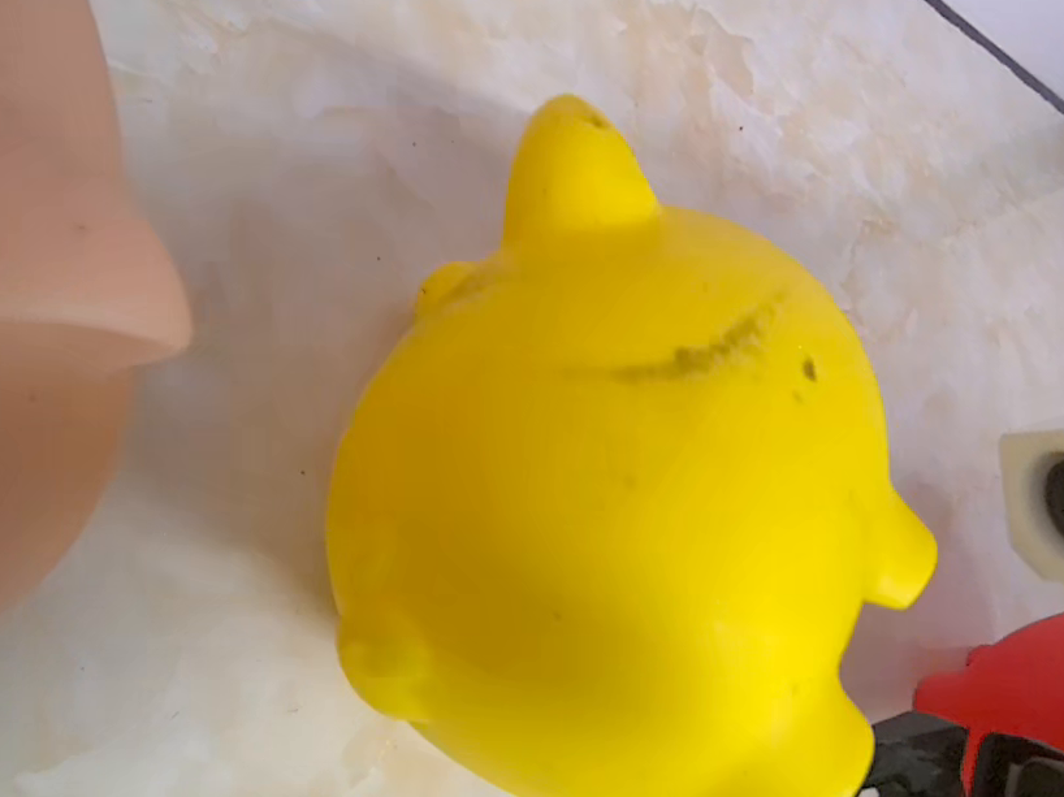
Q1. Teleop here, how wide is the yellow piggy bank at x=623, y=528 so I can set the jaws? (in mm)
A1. 84mm

